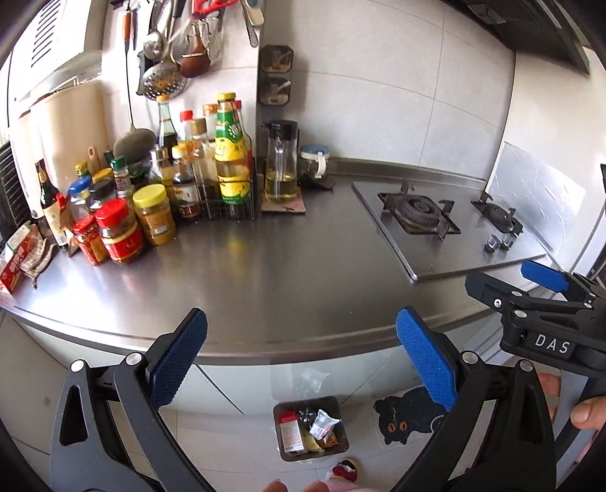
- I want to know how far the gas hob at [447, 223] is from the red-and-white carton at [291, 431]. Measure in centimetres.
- Around 72.4 centimetres, point to point.
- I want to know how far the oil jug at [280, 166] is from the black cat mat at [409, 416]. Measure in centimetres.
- Around 117.2 centimetres, point to point.
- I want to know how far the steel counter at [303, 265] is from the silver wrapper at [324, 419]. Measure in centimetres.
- Around 52.8 centimetres, point to point.
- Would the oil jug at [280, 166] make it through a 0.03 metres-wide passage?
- no
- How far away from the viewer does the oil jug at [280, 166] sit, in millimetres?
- Approximately 500 millimetres.
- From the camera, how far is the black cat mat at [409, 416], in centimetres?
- 79.1 centimetres or so.
